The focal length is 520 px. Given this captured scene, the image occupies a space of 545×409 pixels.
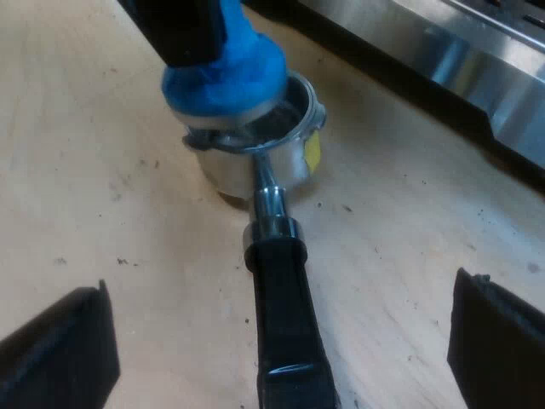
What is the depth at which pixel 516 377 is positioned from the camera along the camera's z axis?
0.269ft

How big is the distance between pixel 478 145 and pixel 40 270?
0.722 ft

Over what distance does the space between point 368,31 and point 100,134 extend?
5.97 inches

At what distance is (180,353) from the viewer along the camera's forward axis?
206mm

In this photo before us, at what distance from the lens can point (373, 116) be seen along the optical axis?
0.28 meters

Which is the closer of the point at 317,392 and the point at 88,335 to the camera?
the point at 88,335

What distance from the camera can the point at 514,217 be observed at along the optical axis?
0.807 ft

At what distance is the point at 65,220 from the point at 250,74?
11.5 cm

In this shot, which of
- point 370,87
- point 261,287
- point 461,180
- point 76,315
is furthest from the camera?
point 370,87

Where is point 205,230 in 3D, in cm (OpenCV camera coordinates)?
(-3.4, 0.8, 24.0)

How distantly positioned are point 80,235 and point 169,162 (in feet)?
0.18

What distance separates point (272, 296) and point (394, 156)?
0.12m

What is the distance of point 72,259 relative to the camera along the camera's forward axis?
0.754ft

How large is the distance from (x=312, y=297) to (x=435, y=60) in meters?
0.13

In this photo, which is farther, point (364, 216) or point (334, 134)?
point (334, 134)

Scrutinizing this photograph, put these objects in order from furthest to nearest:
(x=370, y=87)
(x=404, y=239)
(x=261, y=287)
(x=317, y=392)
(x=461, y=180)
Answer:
(x=370, y=87) → (x=461, y=180) → (x=404, y=239) → (x=261, y=287) → (x=317, y=392)

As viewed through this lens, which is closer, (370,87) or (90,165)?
(90,165)

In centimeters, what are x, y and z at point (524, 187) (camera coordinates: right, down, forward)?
(11.9, -1.3, 25.7)

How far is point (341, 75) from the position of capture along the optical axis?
0.996 ft

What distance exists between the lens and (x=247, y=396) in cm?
19.6

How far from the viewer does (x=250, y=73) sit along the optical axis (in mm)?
193

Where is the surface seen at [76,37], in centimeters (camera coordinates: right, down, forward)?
(-12.4, -10.7, 32.0)

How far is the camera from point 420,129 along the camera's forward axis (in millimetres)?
279
